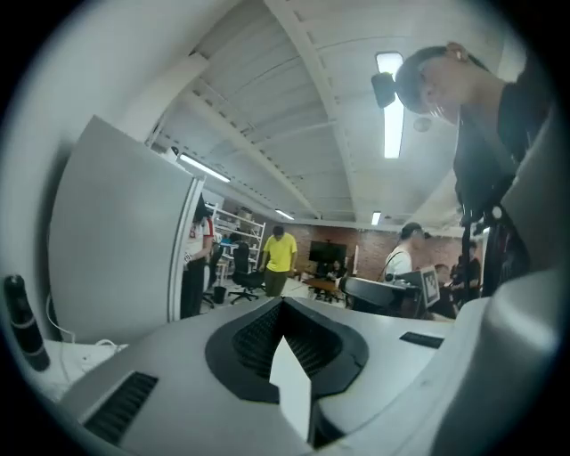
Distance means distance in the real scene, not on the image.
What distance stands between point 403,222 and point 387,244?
994 mm

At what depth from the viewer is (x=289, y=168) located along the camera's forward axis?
279.8 centimetres

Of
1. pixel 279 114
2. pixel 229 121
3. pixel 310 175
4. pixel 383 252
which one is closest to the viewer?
pixel 279 114

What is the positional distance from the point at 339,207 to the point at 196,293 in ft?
14.304

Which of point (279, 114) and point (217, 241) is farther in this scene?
point (217, 241)

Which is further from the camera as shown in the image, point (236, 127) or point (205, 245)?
point (236, 127)

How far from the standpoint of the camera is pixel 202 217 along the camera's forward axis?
120.7 cm

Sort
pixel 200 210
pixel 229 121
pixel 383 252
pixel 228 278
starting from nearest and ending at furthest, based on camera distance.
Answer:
pixel 200 210
pixel 229 121
pixel 228 278
pixel 383 252

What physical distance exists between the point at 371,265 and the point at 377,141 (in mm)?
4185

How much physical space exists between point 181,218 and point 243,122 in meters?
1.977

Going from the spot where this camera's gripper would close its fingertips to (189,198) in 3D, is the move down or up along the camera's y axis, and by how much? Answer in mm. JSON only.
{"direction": "up", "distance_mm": 187}

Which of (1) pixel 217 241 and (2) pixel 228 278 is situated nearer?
(1) pixel 217 241

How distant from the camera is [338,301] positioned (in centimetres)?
340.9

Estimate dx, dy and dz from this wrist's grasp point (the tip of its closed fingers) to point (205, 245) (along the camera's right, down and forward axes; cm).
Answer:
(-79.7, 12.7, 111.0)

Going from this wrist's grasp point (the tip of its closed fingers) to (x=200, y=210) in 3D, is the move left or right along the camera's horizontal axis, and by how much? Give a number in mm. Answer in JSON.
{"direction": "left", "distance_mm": 823}

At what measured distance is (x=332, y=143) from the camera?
6.048 ft

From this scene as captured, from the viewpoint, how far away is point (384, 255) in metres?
4.105

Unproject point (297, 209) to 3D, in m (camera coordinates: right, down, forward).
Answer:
(0.498, -0.709, 5.358)

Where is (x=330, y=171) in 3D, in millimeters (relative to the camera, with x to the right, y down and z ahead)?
(946, -1147, 2560)

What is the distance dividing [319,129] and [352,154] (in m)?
0.724

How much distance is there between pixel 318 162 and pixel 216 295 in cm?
313.1

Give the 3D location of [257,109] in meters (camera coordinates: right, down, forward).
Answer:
(-0.363, -1.595, 1.464)

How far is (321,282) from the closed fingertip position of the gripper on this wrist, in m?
2.569

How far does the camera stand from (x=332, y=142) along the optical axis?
1801 millimetres

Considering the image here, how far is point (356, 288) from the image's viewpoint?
172mm

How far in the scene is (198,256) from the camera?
1150 millimetres

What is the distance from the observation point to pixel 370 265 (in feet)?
13.929
